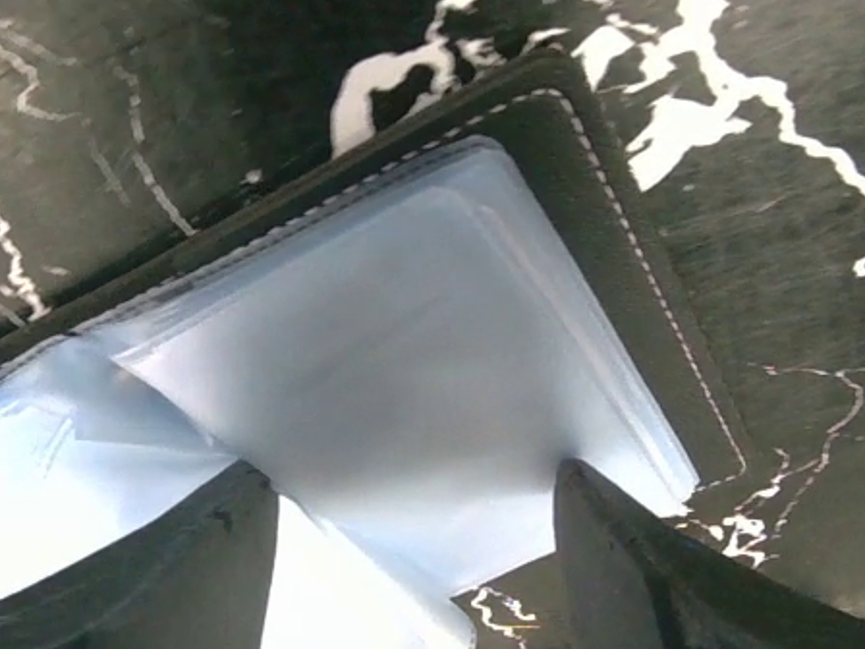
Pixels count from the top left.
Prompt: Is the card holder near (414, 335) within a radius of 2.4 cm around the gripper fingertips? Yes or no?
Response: no

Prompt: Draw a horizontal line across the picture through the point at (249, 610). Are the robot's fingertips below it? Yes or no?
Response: no

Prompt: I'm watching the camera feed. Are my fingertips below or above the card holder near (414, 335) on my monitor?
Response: below

